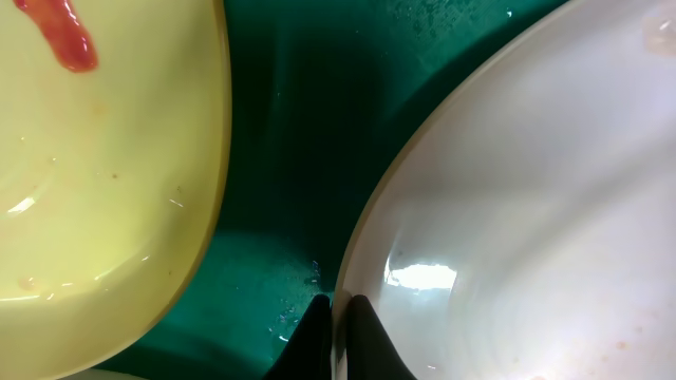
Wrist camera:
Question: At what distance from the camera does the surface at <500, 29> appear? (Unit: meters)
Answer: It's roughly 0.074 meters from the lens.

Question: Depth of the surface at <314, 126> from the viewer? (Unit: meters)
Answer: 0.084 meters from the camera.

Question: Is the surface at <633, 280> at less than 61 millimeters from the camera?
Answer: no

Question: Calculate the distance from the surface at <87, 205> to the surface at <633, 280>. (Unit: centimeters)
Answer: Best guess: 15.5 centimeters.

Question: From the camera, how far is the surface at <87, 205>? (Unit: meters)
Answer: Around 0.090 meters.

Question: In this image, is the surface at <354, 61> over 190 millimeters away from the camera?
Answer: no

